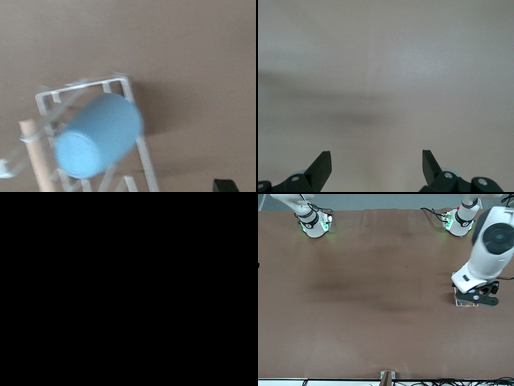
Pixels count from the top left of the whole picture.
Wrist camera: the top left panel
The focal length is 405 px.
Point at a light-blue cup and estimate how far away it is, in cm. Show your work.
Location: (98, 136)
Edges: (77, 113), (119, 160)
Apparent size = √((119 - 77)² + (160 - 113)²) = 63 px
True size ≈ 6.9 cm
Depth = focal length × true size / apparent size = 405 × 6.9 / 63 = 44.4 cm
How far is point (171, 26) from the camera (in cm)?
52.1
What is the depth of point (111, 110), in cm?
45.7
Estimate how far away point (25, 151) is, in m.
0.614
